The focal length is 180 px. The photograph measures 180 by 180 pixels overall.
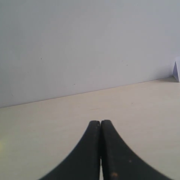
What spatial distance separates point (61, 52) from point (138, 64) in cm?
27.9

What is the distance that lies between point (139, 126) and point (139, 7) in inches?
15.33

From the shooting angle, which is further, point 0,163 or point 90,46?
point 90,46

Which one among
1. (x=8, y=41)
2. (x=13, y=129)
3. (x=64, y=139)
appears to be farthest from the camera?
(x=8, y=41)

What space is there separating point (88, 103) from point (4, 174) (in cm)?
30.9

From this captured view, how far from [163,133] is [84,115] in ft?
0.734

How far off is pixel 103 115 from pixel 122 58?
9.52 inches

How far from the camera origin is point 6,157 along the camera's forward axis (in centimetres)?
43.1

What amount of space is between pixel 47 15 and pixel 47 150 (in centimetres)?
41.5

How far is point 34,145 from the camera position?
45.6 centimetres

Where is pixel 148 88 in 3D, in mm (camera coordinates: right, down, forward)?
(201, -4, 626)

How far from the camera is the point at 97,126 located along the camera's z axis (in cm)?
10.7

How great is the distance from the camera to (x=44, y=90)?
698 millimetres

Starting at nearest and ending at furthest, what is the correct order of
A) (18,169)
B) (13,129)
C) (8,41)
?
(18,169) < (13,129) < (8,41)

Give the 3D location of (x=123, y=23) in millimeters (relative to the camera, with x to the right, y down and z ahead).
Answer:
(113, -223, 612)

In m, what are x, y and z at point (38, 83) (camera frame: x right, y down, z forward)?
(-0.187, -0.024, 0.688)

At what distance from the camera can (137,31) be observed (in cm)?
62.2

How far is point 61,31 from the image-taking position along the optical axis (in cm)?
61.9

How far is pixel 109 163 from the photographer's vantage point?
7.2 centimetres

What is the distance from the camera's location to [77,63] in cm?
66.2

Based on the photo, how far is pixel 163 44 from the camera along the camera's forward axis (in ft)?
2.100

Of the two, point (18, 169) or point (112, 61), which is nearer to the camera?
point (18, 169)
